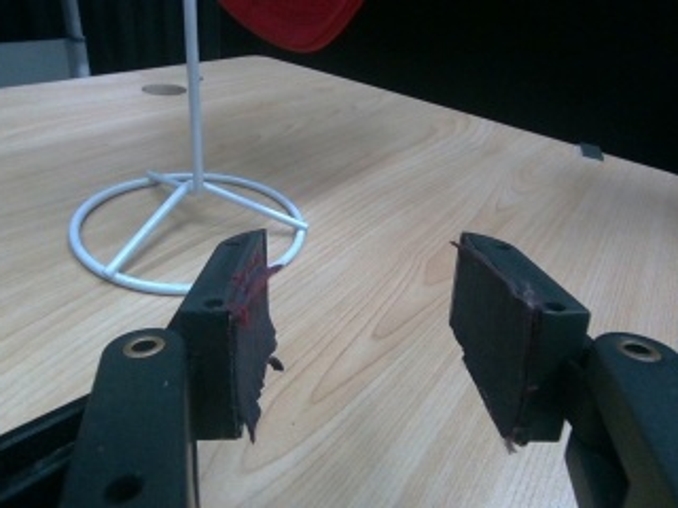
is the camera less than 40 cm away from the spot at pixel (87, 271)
yes
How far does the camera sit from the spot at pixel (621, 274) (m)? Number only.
0.300
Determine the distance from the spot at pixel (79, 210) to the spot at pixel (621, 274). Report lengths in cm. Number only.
33.8
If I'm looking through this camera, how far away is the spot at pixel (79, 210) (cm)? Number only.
26.4
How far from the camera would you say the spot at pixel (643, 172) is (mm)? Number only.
476
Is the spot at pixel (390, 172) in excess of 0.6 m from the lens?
no
